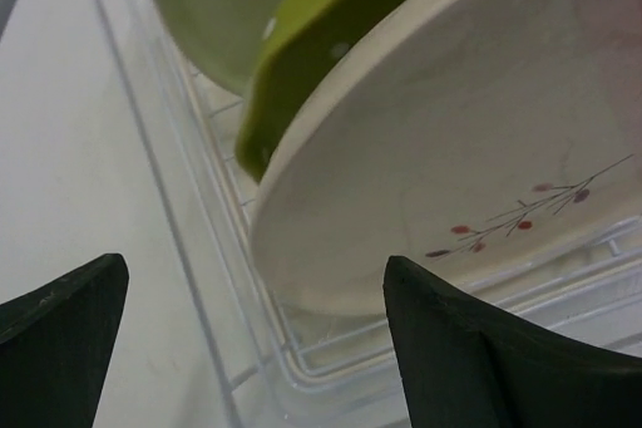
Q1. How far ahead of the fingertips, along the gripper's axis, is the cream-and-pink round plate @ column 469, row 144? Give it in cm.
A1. Around 3.4 cm

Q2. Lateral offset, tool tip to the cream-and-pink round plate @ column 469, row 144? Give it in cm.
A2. Right 7.2 cm

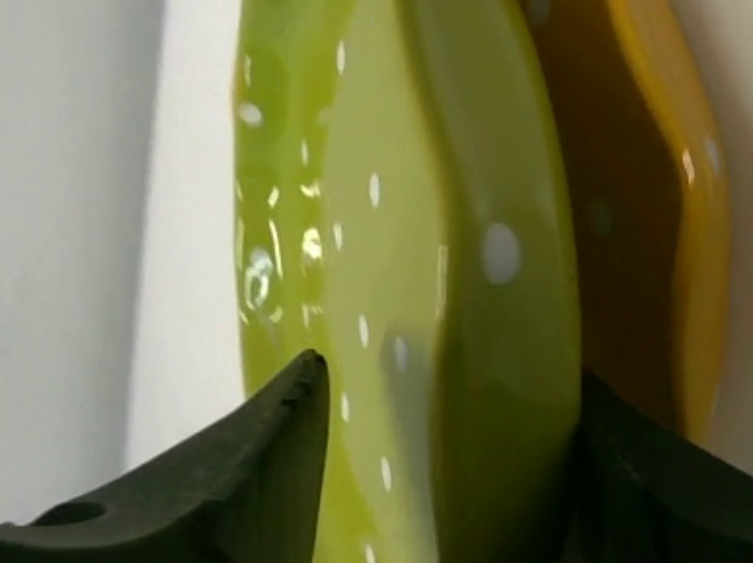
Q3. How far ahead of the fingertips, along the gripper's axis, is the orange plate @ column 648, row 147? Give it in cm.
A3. Around 1.0 cm

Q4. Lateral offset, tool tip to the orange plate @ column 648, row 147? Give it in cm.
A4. Right 3.4 cm

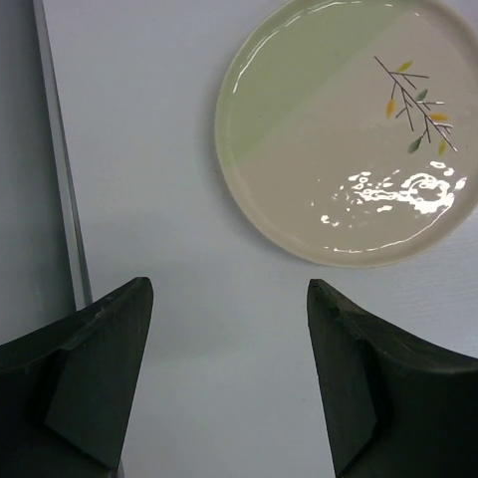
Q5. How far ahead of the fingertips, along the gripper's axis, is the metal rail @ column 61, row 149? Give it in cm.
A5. Around 19.1 cm

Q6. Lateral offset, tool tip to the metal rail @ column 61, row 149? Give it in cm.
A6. Left 15.0 cm

